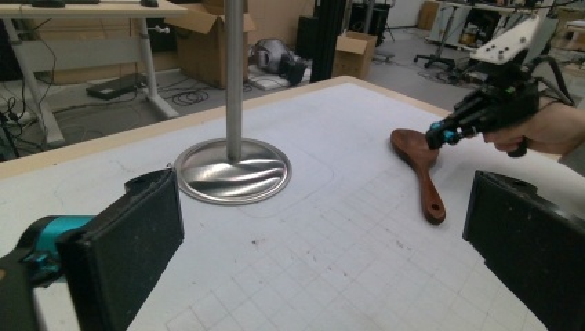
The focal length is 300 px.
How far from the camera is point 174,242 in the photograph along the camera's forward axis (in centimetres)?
8.2

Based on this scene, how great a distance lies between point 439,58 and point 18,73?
3.771 metres

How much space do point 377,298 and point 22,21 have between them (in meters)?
2.208

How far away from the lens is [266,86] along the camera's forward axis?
7.554 ft

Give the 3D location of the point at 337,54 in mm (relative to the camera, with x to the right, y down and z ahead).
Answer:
(400, -1002, 2692)

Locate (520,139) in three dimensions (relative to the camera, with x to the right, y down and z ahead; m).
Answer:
(0.299, -0.034, 0.389)

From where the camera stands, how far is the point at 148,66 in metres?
1.830

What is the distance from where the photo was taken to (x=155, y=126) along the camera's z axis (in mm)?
465

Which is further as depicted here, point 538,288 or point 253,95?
point 253,95

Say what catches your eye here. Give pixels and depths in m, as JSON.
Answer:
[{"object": "spoon", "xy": [421, 171], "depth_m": 0.404}]

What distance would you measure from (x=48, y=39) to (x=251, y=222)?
2.098 m

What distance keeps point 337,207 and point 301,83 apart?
88.51 inches

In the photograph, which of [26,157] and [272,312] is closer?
[272,312]

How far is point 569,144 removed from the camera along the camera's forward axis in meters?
0.373

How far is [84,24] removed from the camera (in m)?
1.804

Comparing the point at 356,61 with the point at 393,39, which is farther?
the point at 393,39

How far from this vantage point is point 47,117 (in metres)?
1.529

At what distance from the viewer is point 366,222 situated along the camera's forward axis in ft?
1.075
